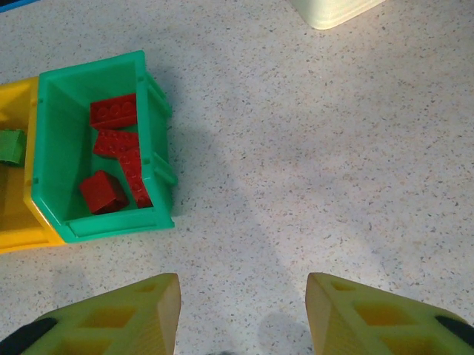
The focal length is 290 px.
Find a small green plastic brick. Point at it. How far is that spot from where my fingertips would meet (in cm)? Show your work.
Where the fingertips would meet: at (242, 288), depth ≈ 9.3 cm
Small green plastic brick: at (12, 138), depth ≈ 35.0 cm
Ahead = object depth - fingertip depth = 35.0 - 9.3 = 25.7 cm
Right of the fingertips ≈ -27.7 cm
Down from the fingertips ≈ -8.6 cm
Distance = sqrt(ahead^2 + right^2 + down^2) = sqrt(25.7^2 + (-27.7)^2 + (-8.6)^2) = 38.8 cm
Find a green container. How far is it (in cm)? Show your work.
Location: (67, 160)
Opposite edges: (93, 62), (108, 235)
Size in pixels = sqrt((108 - 93)^2 + (235 - 62)^2) = 174 px
Actual size ≈ 18.5 cm
Distance from the camera = focal length * actual size / size in pixels = 290 * 18.5 / 174 = 30.8 cm
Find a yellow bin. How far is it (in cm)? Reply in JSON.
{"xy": [25, 229], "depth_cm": 30.5}
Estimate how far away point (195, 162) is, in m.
0.343
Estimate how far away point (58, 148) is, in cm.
30.5
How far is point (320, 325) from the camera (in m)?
0.079
